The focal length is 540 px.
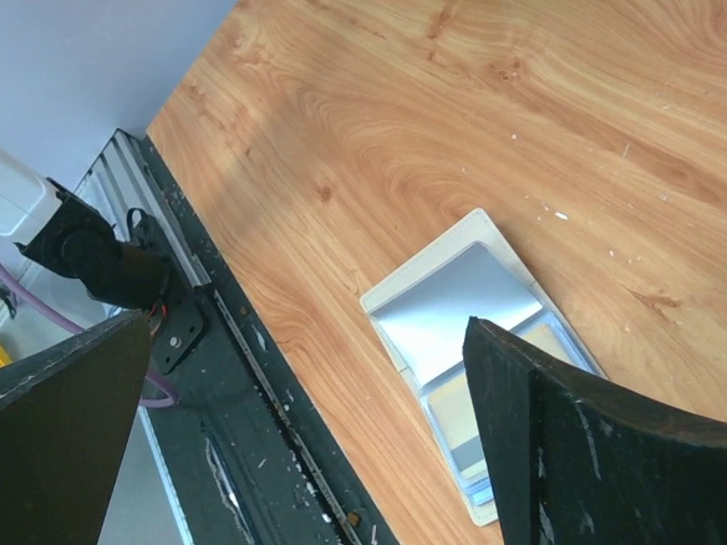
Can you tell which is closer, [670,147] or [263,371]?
[670,147]

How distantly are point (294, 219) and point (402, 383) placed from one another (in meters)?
0.18

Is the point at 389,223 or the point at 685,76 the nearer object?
the point at 685,76

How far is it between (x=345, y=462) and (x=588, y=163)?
24.9 cm

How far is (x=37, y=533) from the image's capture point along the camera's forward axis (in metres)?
0.09

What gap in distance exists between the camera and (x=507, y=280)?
312 mm

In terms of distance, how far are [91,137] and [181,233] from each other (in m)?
0.28

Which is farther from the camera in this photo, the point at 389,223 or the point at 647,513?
the point at 389,223

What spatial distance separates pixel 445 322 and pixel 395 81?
0.23m

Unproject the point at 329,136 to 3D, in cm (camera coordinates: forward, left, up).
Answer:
(47.5, 3.1, 12.2)

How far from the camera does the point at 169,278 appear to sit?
20.57 inches

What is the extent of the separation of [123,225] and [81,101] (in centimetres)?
19.3

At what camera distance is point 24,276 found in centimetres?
73.4

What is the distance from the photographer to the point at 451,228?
13.57 inches

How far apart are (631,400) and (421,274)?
25.9cm

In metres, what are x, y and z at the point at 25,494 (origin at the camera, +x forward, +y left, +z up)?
(0.086, 0.057, -0.038)

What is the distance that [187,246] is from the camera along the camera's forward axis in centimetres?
55.0

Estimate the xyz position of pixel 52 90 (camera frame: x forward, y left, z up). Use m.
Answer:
(0.648, 0.398, 0.234)

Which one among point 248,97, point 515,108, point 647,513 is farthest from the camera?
point 248,97

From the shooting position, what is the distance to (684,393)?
27.2 cm

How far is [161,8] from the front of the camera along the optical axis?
2.141ft

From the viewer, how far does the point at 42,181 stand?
1.353 ft

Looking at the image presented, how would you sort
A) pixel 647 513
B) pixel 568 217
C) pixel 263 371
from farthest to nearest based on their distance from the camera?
1. pixel 263 371
2. pixel 568 217
3. pixel 647 513
